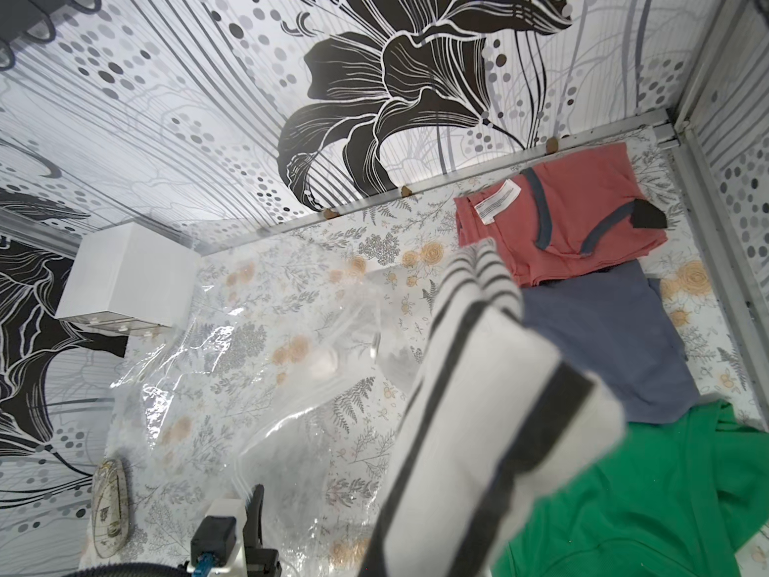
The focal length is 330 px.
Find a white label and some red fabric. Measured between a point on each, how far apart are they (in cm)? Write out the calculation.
White label: at (497, 203), depth ≈ 52.7 cm
Red fabric: at (589, 182), depth ≈ 47.8 cm
Gap in the image plane ≈ 12.2 cm
Depth gap = 52.7 − 47.8 = 4.9 cm
Straight-line distance = √(gap in the image plane² + depth gap²) = √(12.2² + 4.9²) = 13.1 cm
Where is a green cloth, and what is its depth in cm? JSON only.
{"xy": [646, 526], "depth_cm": 36.0}
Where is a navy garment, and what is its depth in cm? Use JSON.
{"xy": [599, 314], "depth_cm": 42.5}
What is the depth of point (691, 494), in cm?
35.2
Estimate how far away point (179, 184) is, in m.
0.62
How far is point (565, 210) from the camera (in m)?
0.48
